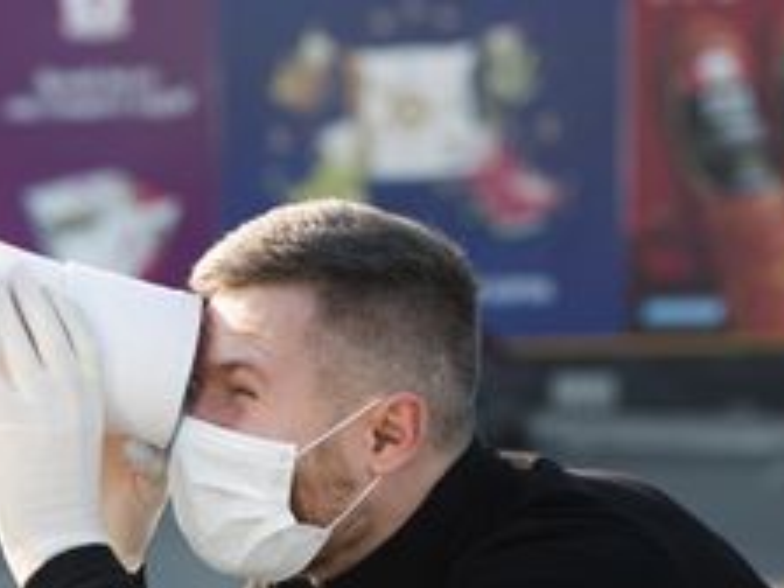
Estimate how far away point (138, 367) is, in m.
2.10
